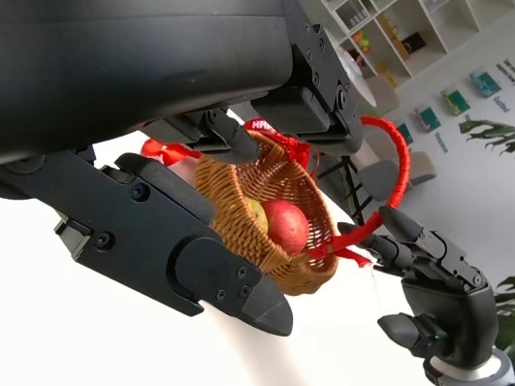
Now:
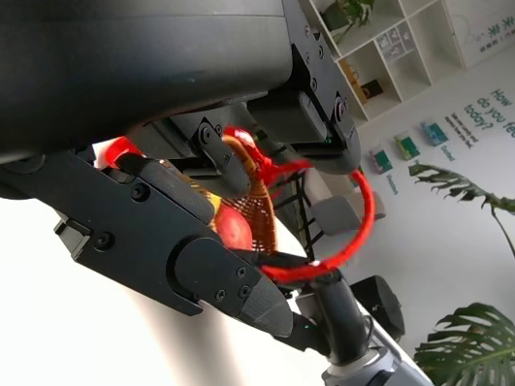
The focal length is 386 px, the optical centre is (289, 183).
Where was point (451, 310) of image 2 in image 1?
[512, 272]
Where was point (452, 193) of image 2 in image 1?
[509, 148]
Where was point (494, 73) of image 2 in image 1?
out of view
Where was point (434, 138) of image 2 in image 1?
[484, 89]
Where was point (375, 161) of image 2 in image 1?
[422, 119]
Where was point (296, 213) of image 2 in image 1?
[343, 180]
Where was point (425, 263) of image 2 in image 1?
[481, 222]
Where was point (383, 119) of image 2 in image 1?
[428, 74]
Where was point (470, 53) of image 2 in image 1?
out of view
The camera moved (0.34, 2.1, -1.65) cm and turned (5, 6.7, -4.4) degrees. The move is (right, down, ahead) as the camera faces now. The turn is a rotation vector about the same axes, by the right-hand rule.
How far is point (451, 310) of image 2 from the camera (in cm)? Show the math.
In image 1: (512, 272)
Lens distortion: small
Corrected for the turn = (512, 272) rotated by (-5, -6.7, 4.4) degrees = (452, 317)
Disparity in y = 317 - 310 = 7 px, too small to triangulate
Depth by eye ≈ 257.2 cm
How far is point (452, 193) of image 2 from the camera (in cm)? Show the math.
In image 1: (509, 148)
Lens distortion: small
Corrected for the turn = (509, 148) rotated by (-5, -6.7, 4.4) degrees = (453, 197)
Disparity in y = 197 - 193 = 4 px, too small to triangulate
Depth by eye ≈ 192.0 cm
